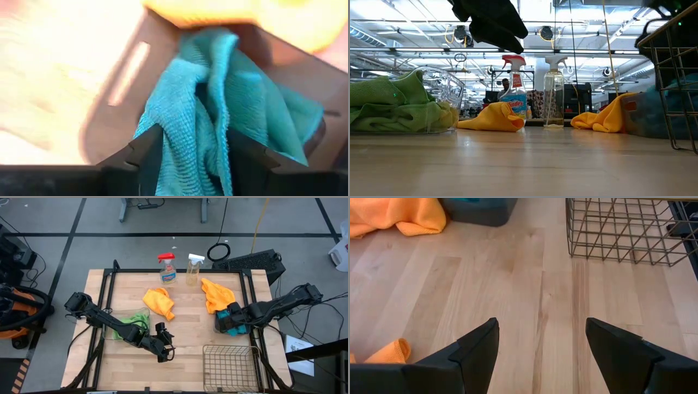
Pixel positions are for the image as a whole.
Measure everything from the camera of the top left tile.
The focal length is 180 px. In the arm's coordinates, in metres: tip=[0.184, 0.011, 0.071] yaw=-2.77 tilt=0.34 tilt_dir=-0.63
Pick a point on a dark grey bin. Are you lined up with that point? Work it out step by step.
Dark grey bin: pixel (117, 103)
Where the gripper would land: (191, 128)
Gap right in the image: about -0.095 m
Gap up in the image: about 0.005 m
Image right, in the arm's axes = (cos(yaw), sin(yaw)) = (cos(-2.77), sin(-2.77)) = (-0.932, -0.363)
Image up, in the arm's axes = (-sin(yaw), cos(yaw)) = (0.363, -0.932)
Move = gap right * image right + gap up * image up = -0.095 * (-0.932, -0.363) + 0.005 * (0.363, -0.932) = (0.090, 0.030) m
Goal = tip + move = (0.184, 0.011) + (0.090, 0.030) = (0.274, 0.041) m
Length of the move = sqrt(0.090^2 + 0.030^2) = 0.095 m
Lined up (within 0.02 m)? 0.095 >= 0.02, so no
